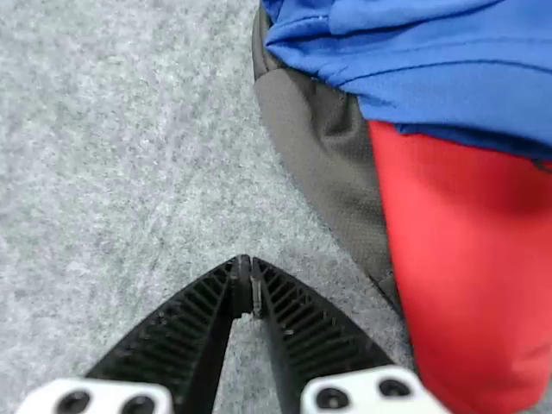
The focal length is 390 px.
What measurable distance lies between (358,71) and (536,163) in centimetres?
5.2

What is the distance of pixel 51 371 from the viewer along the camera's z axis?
0.139 meters

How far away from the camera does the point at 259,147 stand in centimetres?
14.8

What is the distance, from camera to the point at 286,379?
0.083 metres

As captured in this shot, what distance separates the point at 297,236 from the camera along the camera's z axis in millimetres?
141

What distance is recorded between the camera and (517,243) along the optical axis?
9.8 cm

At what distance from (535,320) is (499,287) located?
1.1 cm

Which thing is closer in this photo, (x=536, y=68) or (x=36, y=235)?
(x=536, y=68)

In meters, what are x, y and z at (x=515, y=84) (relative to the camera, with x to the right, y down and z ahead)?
(0.055, -0.026, 0.086)

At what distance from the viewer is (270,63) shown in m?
0.139

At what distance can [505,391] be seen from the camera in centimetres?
10.0

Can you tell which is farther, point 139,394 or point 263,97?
point 263,97

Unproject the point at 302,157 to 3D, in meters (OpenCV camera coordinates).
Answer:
(0.013, -0.016, 0.140)

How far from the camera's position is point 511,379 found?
9.8 centimetres

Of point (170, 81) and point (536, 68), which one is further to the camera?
point (170, 81)

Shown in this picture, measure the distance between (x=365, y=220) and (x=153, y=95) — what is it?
0.311 ft
